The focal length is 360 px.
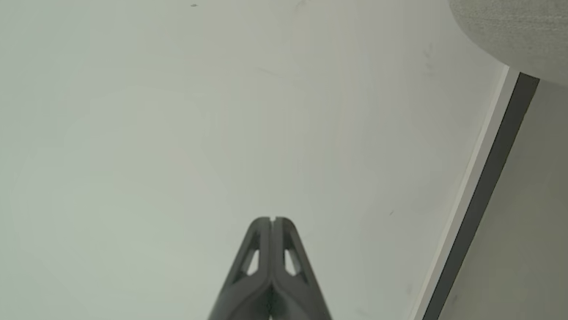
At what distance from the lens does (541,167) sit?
617mm

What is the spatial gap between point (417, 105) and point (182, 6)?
0.421 m

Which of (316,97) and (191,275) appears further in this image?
(191,275)

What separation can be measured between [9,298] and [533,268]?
105.8cm

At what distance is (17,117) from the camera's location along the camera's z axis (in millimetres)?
601

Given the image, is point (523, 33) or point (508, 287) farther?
point (508, 287)

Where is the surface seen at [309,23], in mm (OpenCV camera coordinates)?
(39, -213, 589)

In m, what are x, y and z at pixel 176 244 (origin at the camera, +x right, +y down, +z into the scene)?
(-0.223, 0.174, 0.720)

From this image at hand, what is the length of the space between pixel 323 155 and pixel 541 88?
396 millimetres

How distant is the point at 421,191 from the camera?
2.367ft

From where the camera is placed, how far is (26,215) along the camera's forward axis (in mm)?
667

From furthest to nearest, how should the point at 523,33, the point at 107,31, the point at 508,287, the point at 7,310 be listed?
1. the point at 7,310
2. the point at 508,287
3. the point at 107,31
4. the point at 523,33

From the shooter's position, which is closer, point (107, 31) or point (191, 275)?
point (107, 31)

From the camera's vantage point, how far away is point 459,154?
0.698 meters

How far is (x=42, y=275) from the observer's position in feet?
2.360

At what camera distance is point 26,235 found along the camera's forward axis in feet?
2.236

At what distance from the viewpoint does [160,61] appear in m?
0.590

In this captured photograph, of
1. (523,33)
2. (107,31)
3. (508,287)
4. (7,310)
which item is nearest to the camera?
(523,33)

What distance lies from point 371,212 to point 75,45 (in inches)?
23.73

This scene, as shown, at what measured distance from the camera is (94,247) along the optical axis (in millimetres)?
706

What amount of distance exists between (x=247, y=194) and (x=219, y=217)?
0.076 metres

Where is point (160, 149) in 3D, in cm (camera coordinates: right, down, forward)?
(-22.3, -1.9, 64.5)

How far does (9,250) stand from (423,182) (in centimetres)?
85.3
